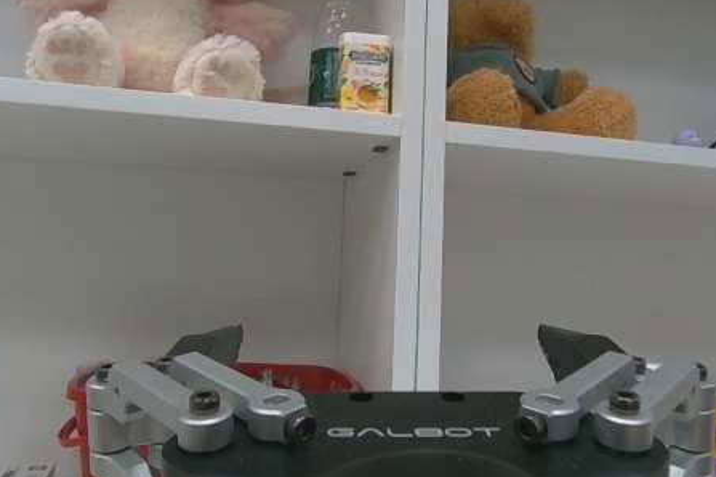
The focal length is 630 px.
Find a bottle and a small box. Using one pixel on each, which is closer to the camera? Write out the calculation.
Bottle: at (338, 16), depth ≈ 61.8 cm
Small box: at (366, 53), depth ≈ 54.4 cm
Depths: 54.4 < 61.8
Closer to the camera: small box
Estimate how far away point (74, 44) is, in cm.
47.5
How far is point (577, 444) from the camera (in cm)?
11.8
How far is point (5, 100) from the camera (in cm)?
44.6
